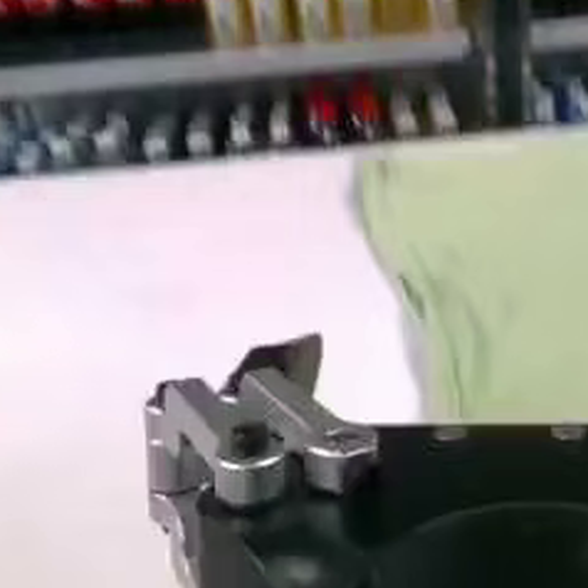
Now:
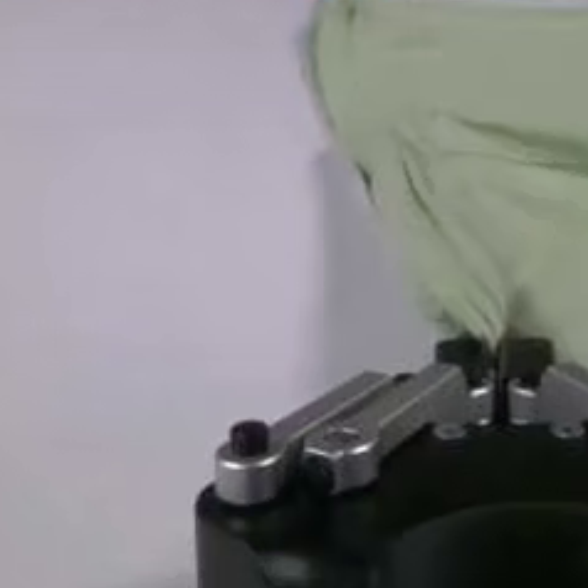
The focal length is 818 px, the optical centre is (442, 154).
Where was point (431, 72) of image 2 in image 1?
[413, 209]
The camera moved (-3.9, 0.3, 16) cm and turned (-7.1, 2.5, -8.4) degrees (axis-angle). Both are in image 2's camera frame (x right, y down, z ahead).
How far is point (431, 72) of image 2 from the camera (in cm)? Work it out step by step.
Same point in image 1: (413, 209)
Lens distortion: small
With the camera's turn undone = (413, 209) rotated by (7.1, -2.5, 8.4) degrees = (377, 100)
Disparity in x = 377 − 431 = -54 px
Pixels from centre = 377 − 442 = -65 px
Depth = (focal length × move right − pixels from centre × move ahead) / disparity = (818 × (-3.9) − (-65) × 16) / (-54) = (-3190.2 − (-1040)) / (-54) = -2150.2 / (-54) = 39.8 cm
